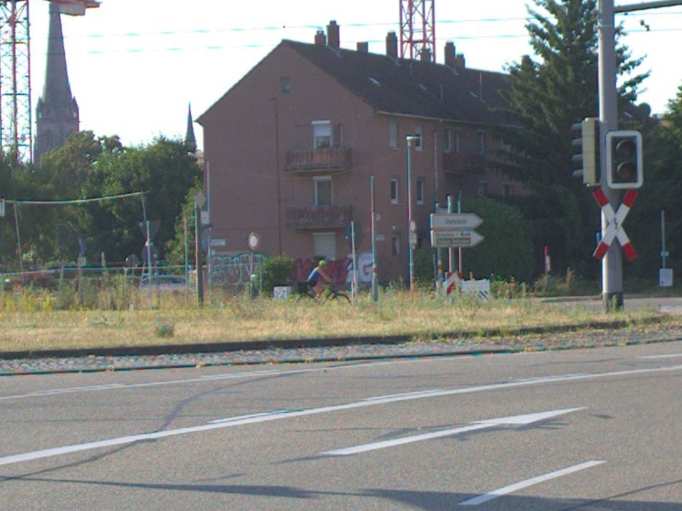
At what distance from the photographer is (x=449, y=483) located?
17894 millimetres

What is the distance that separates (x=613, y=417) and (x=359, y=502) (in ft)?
23.2

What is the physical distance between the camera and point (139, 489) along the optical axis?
17702 mm

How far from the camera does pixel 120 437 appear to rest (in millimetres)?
21903

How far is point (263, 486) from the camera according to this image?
1779 cm

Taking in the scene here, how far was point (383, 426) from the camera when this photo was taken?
22629 mm

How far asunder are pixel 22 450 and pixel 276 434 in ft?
7.82

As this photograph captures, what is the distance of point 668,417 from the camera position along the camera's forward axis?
23197 mm

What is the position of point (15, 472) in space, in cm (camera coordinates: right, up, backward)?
(-220, -145, -1893)

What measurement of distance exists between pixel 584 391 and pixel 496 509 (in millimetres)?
10752

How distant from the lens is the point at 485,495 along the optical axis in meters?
17.0

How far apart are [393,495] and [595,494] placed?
4.01 ft

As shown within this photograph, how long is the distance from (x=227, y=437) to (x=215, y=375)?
809 cm

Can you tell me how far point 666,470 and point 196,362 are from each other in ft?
45.0

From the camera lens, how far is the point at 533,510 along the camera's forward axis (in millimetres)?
16167

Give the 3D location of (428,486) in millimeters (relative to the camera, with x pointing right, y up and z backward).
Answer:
(548, -1444, -17679)

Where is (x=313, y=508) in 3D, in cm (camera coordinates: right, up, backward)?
(-16, -147, -1645)

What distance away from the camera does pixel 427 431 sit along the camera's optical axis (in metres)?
22.3
